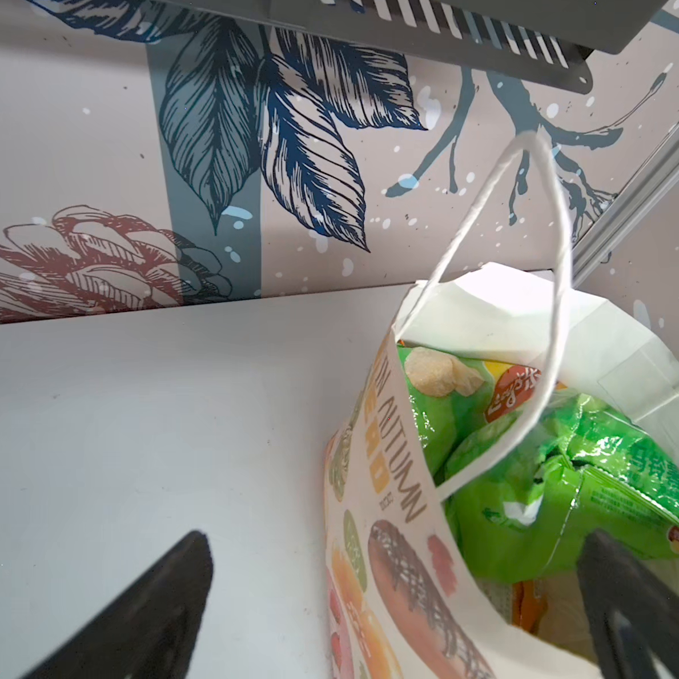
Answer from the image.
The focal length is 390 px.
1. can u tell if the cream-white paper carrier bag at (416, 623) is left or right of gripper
right
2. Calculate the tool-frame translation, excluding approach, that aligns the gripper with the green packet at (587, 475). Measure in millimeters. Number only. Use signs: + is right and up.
[111, -79]
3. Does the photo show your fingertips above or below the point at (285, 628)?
above
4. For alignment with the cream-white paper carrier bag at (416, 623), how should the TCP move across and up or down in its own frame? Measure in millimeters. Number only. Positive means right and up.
[11, -94]
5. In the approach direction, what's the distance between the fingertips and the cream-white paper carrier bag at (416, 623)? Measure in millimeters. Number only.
34
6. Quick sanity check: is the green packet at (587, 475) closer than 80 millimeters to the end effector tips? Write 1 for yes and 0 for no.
0
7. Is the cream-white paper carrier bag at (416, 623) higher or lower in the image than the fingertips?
lower
